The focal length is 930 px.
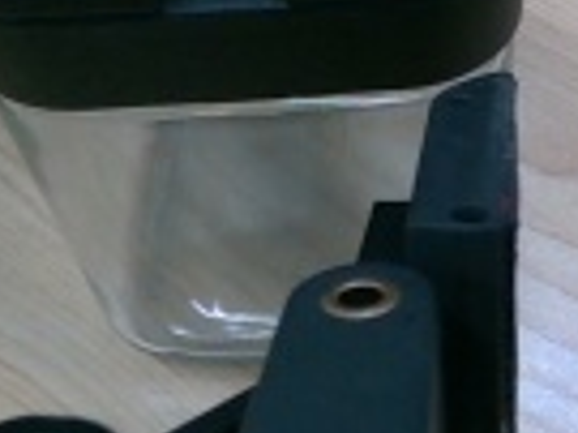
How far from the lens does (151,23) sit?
10.9 cm

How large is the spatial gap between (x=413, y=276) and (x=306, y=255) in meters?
0.074

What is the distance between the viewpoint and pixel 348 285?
7.4 cm

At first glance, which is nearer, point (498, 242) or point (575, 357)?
point (498, 242)

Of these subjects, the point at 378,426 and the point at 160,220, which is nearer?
the point at 378,426

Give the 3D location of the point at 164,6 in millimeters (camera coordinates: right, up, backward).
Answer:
(-13, 24, -109)

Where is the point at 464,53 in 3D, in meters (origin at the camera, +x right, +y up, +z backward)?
(0.021, 0.020, -0.110)

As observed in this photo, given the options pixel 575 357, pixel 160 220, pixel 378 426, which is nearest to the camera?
pixel 378 426

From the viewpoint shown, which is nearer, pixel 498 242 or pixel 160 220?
pixel 498 242

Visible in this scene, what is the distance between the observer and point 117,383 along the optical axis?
0.176 m

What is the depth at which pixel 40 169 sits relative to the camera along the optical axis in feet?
0.451

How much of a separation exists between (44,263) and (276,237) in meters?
0.067

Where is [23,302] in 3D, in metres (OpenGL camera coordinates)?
(-0.047, -0.015, -0.191)

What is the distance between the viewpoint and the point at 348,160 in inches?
5.08

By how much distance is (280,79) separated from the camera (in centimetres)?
11.5

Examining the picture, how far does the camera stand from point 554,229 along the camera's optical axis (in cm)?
18.1

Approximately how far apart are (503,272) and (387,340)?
0.013 meters

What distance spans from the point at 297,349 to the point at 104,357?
11.7cm

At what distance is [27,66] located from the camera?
11.6 cm

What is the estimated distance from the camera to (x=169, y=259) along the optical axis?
0.152 metres

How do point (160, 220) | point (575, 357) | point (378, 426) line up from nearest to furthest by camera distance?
point (378, 426), point (160, 220), point (575, 357)

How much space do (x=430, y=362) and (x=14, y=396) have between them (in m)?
0.127

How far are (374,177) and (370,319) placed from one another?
6.1 cm
